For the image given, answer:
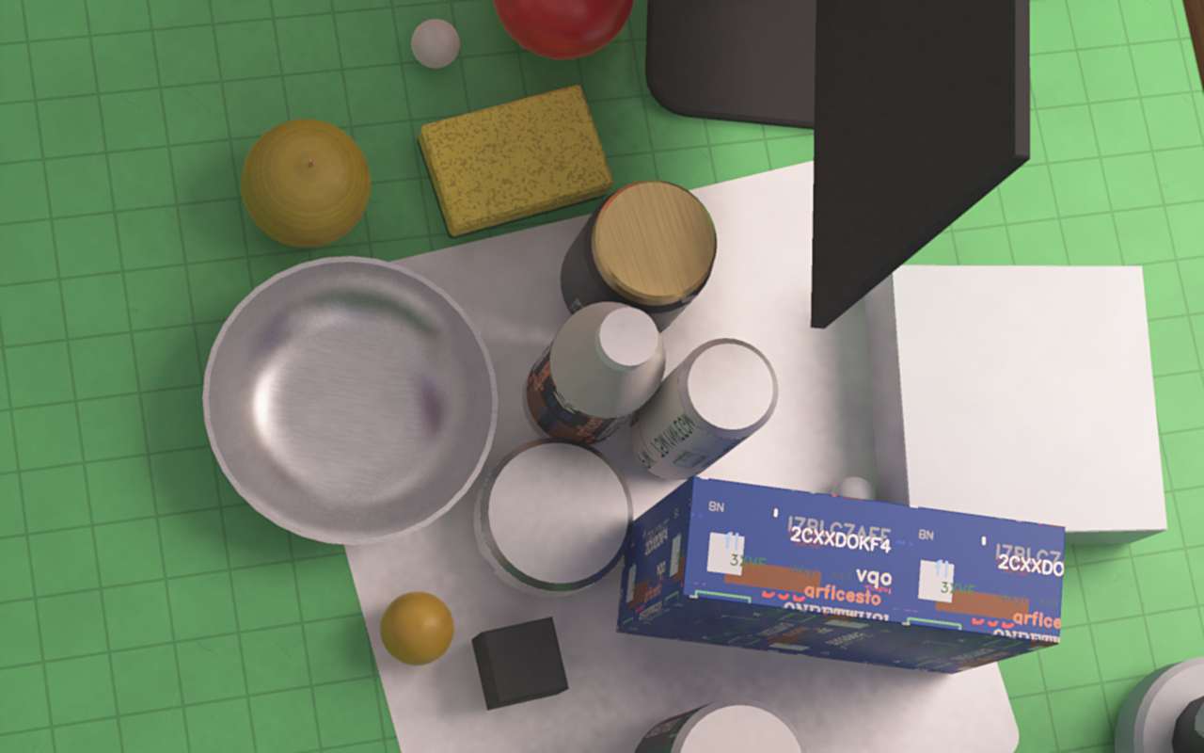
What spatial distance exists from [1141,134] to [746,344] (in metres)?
0.359

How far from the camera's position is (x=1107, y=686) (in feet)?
4.520

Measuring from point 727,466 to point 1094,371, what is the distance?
21.5 cm

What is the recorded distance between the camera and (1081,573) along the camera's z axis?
1389mm

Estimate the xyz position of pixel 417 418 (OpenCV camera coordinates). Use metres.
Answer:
(-0.102, 0.023, 1.328)

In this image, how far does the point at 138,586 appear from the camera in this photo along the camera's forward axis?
1.285m

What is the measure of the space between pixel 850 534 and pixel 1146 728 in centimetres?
26.0

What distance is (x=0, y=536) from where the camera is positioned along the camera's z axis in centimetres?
127.6

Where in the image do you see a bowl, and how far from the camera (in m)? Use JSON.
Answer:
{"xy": [350, 400], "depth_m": 1.324}

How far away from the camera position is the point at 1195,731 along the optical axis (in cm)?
131.4

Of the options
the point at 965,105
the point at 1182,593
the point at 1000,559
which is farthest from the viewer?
the point at 1182,593

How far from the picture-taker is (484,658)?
1279 millimetres

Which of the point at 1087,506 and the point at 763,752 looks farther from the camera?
the point at 1087,506

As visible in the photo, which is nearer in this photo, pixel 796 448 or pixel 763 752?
pixel 763 752

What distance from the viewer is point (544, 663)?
1.277 meters

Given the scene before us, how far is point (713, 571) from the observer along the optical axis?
117.7cm

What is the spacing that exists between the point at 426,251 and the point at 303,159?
10.3cm

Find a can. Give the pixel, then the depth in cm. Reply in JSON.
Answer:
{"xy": [704, 408], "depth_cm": 122.5}

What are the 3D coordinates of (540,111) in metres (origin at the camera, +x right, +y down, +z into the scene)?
(-0.035, -0.150, 1.360)
